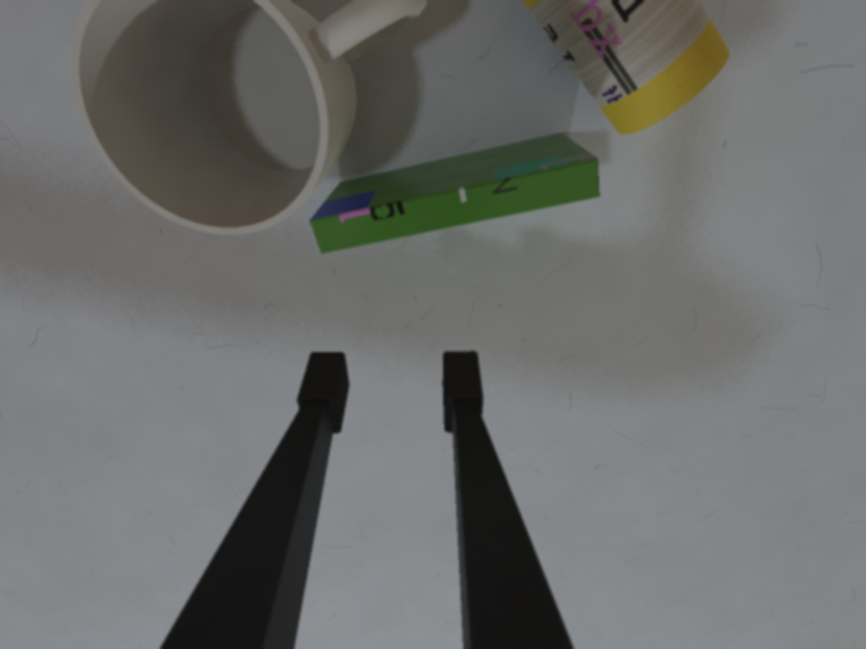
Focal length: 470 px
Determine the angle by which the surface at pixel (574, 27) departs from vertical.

About 41°.

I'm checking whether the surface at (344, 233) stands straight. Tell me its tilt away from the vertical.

About 90°.

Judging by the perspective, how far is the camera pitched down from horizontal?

About 60°.

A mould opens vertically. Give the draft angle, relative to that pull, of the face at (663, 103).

About 68°.

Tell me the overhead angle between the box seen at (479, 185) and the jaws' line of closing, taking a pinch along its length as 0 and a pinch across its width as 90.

About 12°.

